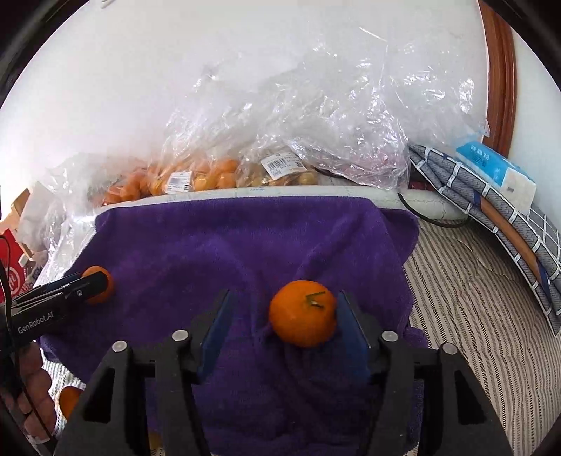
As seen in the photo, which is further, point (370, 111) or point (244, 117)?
point (244, 117)

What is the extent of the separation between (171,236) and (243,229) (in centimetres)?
8.8

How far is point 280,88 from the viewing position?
26.5 centimetres

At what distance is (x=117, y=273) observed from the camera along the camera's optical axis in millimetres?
188

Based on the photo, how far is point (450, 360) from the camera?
0.168ft

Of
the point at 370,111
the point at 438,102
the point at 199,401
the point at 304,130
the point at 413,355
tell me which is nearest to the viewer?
the point at 413,355

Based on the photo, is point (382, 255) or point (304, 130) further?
point (304, 130)

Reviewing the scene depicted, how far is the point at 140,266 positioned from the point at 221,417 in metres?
0.173

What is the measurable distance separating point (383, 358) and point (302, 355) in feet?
0.232

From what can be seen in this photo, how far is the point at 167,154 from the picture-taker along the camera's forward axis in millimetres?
323

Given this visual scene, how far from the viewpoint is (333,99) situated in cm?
23.7

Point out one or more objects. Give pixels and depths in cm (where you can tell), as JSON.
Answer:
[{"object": "blue tissue pack", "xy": [498, 175]}, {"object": "green stem", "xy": [314, 303], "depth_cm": 11.7}]

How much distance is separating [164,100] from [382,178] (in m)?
0.377

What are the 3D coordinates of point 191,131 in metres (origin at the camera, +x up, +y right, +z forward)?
(0.178, -0.156, 0.304)

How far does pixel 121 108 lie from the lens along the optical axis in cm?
28.0

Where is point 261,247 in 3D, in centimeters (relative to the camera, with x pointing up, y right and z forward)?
(-0.8, -2.2, 19.7)

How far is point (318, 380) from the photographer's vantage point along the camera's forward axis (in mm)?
109

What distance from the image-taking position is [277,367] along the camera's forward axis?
11.8cm
